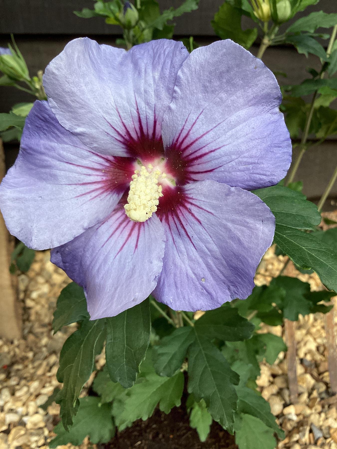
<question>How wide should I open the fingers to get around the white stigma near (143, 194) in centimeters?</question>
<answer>Around 1.2 cm.</answer>
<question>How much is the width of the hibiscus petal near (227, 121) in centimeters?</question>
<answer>Around 5.3 cm.</answer>
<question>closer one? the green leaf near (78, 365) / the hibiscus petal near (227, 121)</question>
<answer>The hibiscus petal.</answer>
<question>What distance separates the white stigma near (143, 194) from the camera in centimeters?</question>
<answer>Around 20.6 cm.</answer>
